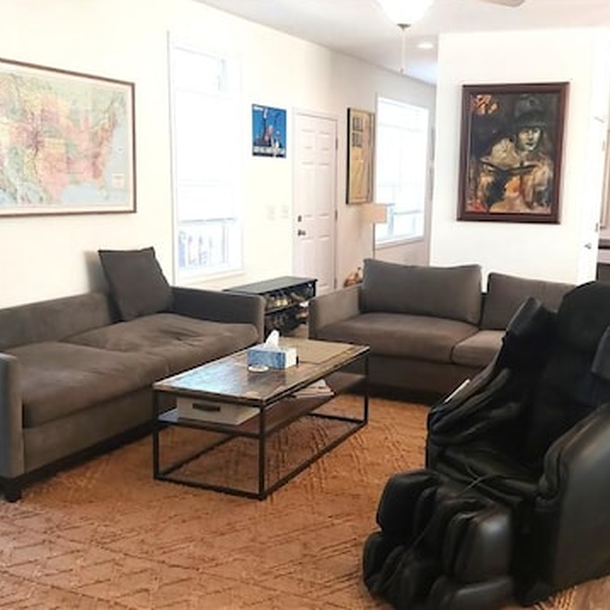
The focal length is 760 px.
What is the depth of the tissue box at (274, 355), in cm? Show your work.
Opposite edges: (245, 356), (297, 358)
Physical size ~ 25.9 cm
Size in pixels = sqrt((297 - 245)**2 + (358 - 356)**2) = 52 px
Distance from the camera = focal length * physical size / size in pixels = 760 * 25.9 / 52 = 378.5 cm
